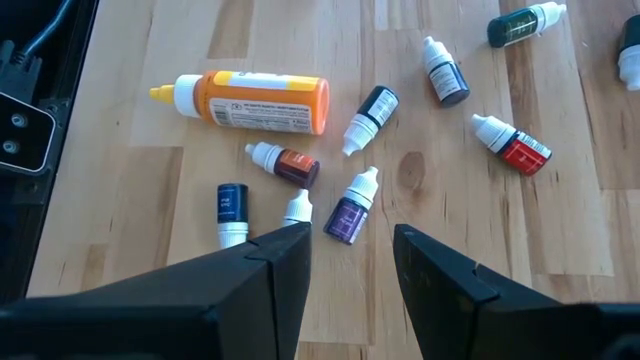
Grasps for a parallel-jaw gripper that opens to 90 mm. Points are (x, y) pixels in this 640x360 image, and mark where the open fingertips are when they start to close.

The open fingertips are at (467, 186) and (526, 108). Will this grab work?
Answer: Yes

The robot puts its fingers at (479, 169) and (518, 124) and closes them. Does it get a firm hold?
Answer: Yes

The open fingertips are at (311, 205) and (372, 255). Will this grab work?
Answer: No

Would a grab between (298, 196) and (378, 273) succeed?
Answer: No

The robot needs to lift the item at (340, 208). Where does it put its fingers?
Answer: [[326, 190], [385, 221]]

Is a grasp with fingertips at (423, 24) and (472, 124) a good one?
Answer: No

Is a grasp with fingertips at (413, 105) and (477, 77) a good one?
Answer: Yes

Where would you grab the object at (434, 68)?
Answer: [[410, 85], [464, 65]]

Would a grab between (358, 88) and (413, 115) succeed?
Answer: Yes

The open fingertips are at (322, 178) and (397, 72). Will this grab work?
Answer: No

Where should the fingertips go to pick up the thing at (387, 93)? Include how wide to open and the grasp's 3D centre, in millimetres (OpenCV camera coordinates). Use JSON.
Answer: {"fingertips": [[351, 111], [390, 135]], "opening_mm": 31, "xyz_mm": [30, -38, 212]}

